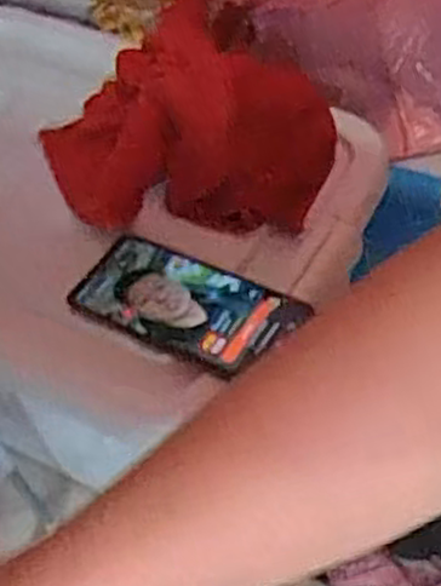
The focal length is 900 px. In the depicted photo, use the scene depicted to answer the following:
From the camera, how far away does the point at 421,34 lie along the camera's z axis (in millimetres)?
793

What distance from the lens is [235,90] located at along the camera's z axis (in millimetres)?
717

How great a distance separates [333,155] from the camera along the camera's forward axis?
2.451 feet

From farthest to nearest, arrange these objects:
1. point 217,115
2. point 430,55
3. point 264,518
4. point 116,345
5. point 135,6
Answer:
point 135,6, point 430,55, point 217,115, point 116,345, point 264,518

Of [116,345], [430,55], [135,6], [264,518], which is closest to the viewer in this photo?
[264,518]

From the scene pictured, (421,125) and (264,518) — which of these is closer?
(264,518)

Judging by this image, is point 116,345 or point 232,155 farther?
point 232,155

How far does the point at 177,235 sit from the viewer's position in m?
0.693

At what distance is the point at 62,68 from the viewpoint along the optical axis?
34.44 inches

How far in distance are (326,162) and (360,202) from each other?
61mm

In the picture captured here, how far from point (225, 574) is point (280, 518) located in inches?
1.01

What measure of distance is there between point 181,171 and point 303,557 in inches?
18.02

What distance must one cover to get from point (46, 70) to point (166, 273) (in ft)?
1.016

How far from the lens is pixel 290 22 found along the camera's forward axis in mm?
865

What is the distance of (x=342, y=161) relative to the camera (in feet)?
2.373

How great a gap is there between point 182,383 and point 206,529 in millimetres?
328

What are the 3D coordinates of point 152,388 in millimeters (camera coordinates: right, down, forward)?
(-45, 64, 612)

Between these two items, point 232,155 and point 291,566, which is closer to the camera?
point 291,566

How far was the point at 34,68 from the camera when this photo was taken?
87.2cm

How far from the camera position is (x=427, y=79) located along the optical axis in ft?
2.671

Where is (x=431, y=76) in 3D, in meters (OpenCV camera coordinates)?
(0.193, -0.197, 0.814)

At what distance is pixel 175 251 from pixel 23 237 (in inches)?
4.74

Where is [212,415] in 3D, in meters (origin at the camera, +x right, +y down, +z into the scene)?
(-0.002, 0.041, 0.299)
